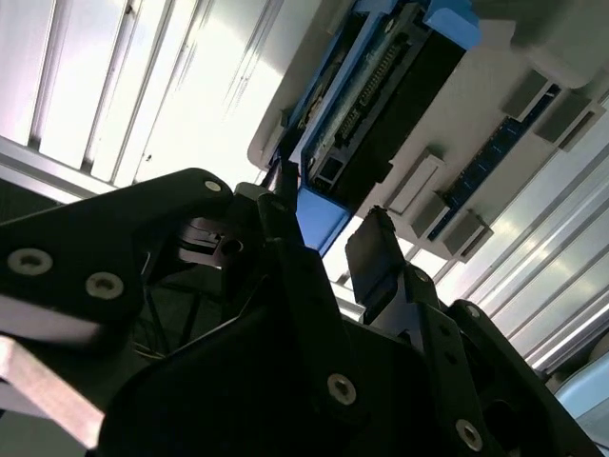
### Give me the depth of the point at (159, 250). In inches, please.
3.6 inches

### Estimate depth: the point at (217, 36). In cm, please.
25.5 centimeters

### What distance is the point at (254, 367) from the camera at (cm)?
6.9 centimeters

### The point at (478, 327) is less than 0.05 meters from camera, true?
no

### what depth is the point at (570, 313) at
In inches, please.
15.2 inches

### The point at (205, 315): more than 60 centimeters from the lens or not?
yes

